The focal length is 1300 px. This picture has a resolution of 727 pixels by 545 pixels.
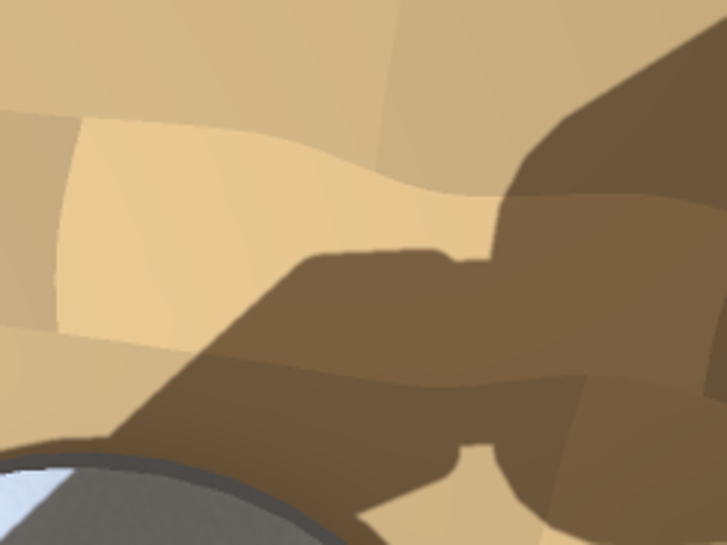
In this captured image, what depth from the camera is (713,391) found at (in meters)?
0.15

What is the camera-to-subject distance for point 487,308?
0.469 ft

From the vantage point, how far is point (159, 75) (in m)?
0.13

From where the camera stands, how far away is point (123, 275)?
140 mm

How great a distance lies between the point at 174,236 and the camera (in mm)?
139

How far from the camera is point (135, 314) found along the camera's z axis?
141 mm

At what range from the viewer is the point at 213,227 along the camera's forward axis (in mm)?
139
